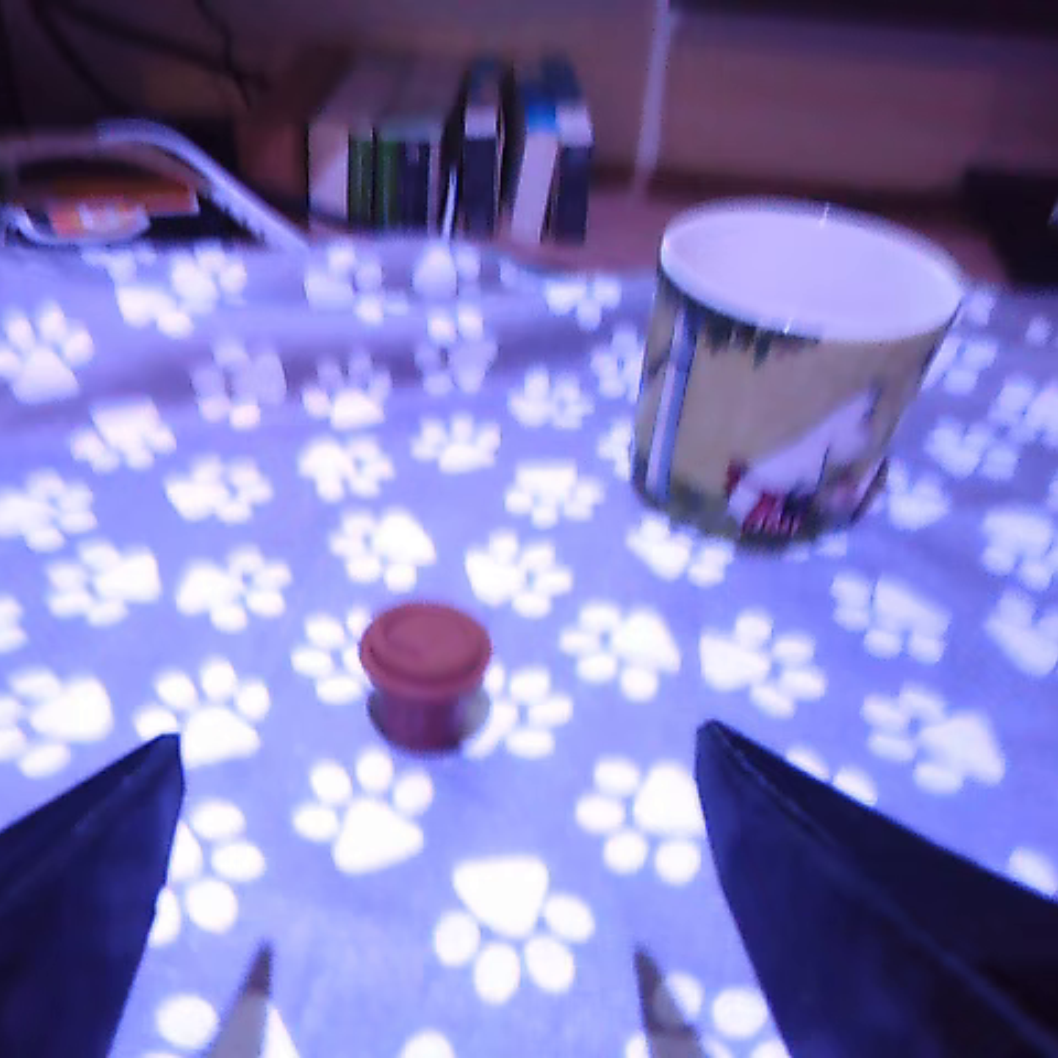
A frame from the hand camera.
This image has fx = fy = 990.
Order the white-rimmed ceramic cartoon mug and the small round coffee capsule by distance to the camera: which is closest? Tell me briefly. the small round coffee capsule
The white-rimmed ceramic cartoon mug length (cm)? Tell me briefly. 11.0cm.
